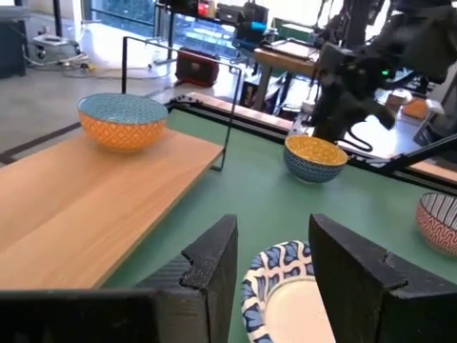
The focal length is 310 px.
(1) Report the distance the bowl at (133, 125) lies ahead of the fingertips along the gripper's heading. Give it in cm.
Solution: 31.0 centimetres.
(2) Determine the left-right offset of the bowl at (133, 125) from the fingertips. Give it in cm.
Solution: Left by 16.0 centimetres.
